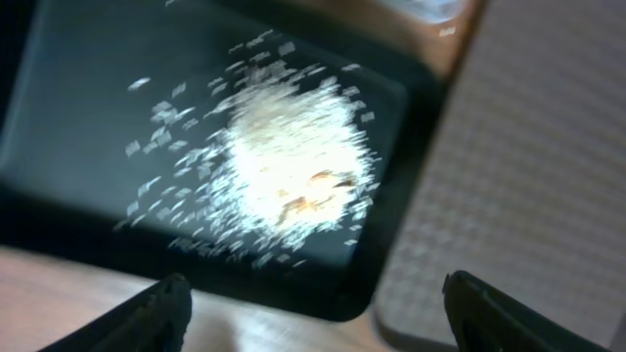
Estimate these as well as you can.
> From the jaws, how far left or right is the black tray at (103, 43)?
left 13.4 centimetres
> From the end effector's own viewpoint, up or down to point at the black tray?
up
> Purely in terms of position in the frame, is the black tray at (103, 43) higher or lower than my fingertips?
higher
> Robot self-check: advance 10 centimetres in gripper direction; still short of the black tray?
yes
